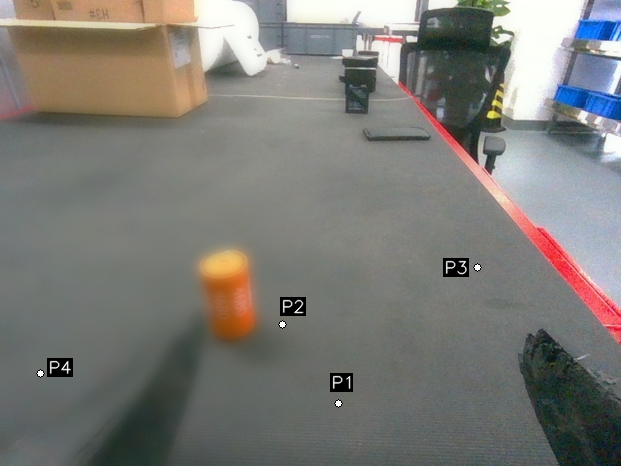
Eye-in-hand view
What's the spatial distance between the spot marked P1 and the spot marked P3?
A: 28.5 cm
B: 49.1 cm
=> A: 28.5 cm
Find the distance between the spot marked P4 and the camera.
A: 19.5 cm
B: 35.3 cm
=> B: 35.3 cm
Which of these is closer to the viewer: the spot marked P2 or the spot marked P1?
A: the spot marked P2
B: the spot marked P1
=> B: the spot marked P1
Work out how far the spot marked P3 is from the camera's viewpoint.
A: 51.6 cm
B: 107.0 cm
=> A: 51.6 cm
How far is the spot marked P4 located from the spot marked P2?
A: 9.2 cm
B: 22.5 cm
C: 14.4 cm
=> B: 22.5 cm
